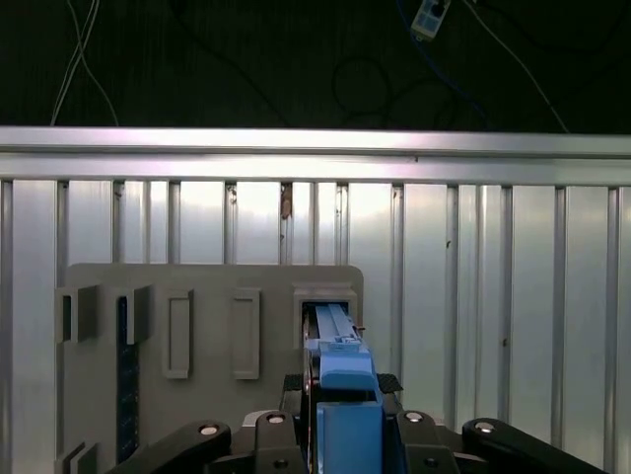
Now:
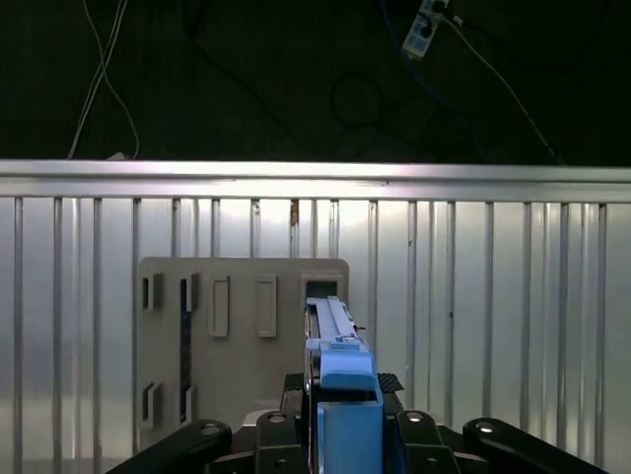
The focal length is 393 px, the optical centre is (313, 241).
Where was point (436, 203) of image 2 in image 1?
[485, 189]
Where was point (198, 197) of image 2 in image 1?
[150, 179]
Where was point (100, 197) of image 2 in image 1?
[10, 179]
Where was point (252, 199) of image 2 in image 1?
[227, 182]
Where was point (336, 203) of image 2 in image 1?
[345, 188]
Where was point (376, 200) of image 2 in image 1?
[401, 184]
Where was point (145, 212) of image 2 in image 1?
[75, 201]
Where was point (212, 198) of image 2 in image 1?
[169, 181]
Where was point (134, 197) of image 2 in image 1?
[59, 180]
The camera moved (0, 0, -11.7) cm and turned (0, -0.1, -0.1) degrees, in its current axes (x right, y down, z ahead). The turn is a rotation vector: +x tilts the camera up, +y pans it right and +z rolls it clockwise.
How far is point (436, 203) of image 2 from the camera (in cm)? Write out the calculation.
In image 1: (485, 189)
Lens distortion: small
With the camera's turn undone = (485, 189) rotated by (0, 0.1, 0.1) degrees = (486, 189)
Shift in x = 486 - 436 = 50 px
Pixels from centre = 486 - 313 = 173 px
Depth = (focal length * move right - pixels from centre * move ahead) / shift = (393 * 0 - 173 * (-11.7)) / 50 = (0 - (-2024.1)) / 50 = 2024.1 / 50 = 40.5 cm
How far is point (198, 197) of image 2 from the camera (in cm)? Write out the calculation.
In image 1: (150, 179)
Lens distortion: small
With the camera's turn undone = (150, 179) rotated by (0, 0.1, 0.1) degrees = (151, 179)
Shift in x = 151 - 198 = -47 px
Pixels from centre = 151 - 313 = -162 px
Depth = (focal length * move right - pixels from centre * move ahead) / shift = (393 * 0 - (-162) * (-11.7)) / (-47) = (0 - 1895.4) / (-47) = -1895.4 / (-47) = 40.3 cm
